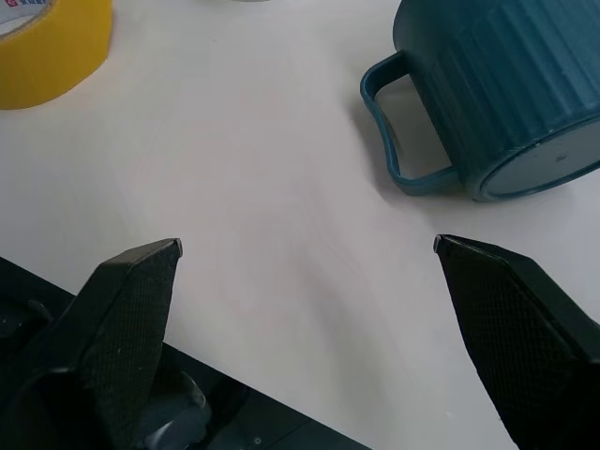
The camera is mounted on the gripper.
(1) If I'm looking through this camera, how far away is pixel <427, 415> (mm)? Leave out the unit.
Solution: 161
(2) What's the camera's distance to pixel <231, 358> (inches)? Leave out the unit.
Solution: 7.0
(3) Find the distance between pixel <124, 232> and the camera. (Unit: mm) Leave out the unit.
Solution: 206
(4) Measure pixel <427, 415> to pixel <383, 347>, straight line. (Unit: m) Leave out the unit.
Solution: 0.033
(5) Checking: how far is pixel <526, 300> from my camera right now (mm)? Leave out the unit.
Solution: 63
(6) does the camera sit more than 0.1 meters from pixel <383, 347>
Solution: yes
